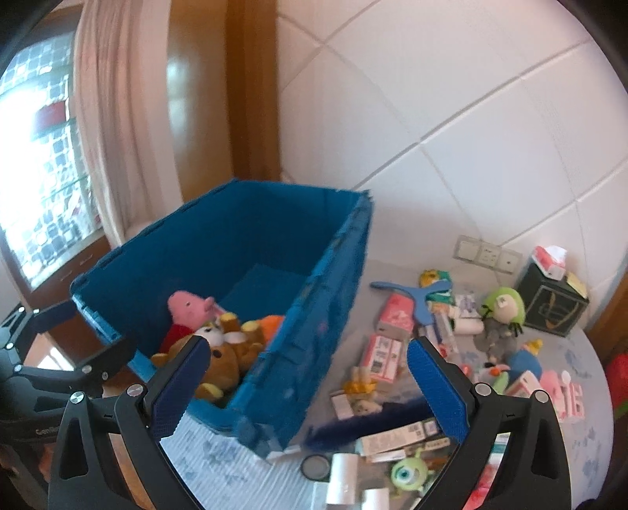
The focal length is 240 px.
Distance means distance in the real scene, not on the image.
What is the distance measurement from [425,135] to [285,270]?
609mm

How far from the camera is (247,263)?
0.783 metres

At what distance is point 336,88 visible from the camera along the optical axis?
0.572 metres

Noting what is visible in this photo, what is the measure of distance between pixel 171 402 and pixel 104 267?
42.5 centimetres

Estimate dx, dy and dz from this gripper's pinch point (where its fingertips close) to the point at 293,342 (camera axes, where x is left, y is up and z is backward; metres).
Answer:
(0.017, -0.036, -0.098)

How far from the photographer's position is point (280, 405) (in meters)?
0.200

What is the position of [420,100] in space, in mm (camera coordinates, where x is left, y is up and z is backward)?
(-310, 465, -502)

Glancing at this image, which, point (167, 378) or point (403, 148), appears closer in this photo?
point (167, 378)

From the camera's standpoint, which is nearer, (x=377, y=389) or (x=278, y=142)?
(x=377, y=389)

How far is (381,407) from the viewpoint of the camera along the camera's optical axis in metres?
0.404

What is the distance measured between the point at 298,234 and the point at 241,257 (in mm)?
198

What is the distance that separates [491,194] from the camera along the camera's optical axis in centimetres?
55.2

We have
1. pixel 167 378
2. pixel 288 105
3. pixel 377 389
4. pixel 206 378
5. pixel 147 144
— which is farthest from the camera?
pixel 147 144

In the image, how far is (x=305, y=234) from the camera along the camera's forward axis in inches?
27.59

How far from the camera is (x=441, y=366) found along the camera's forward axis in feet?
0.273

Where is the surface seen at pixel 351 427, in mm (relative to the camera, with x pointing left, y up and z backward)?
(-78, -295, -373)

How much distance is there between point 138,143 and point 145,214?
1.469ft

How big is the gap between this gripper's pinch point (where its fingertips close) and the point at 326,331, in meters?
0.185

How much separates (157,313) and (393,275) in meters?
0.711

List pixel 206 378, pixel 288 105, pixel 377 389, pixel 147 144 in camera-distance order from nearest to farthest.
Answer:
pixel 206 378 < pixel 377 389 < pixel 288 105 < pixel 147 144

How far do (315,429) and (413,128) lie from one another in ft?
2.542

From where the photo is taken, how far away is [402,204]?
706mm

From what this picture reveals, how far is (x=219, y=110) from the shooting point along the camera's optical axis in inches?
23.10

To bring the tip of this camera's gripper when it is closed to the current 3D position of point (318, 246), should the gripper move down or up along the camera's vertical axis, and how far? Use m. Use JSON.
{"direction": "up", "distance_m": 0.099}

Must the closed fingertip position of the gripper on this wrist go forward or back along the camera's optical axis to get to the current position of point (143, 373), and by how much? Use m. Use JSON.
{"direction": "forward", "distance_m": 0.057}

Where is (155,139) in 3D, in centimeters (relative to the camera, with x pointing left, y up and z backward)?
(81.5, 68.1, -95.9)

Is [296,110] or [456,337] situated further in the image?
[296,110]
